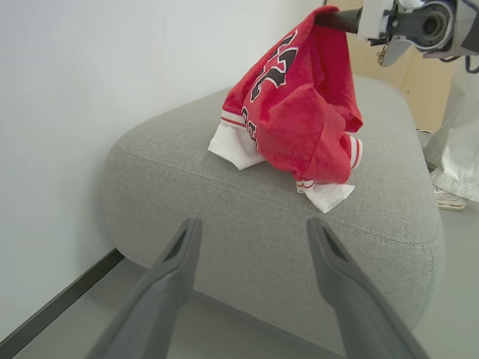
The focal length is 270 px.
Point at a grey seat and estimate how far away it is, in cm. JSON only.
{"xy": [171, 182], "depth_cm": 38.4}
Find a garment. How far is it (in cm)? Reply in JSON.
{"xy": [461, 152], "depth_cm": 89.5}
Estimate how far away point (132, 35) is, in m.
0.457
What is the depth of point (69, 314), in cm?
51.5
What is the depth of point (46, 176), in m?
0.407
